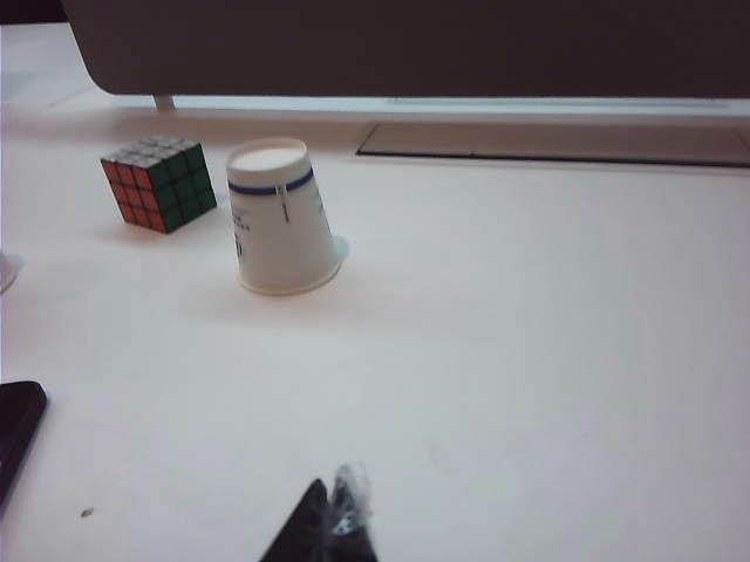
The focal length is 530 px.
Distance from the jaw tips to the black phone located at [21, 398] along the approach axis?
roughly 5.6 inches
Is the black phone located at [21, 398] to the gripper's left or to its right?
left
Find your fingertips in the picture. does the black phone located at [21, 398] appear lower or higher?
higher
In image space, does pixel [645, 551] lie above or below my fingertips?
below
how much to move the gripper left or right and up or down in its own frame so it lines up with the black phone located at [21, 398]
7.3 inches to the left, 4.7 inches down
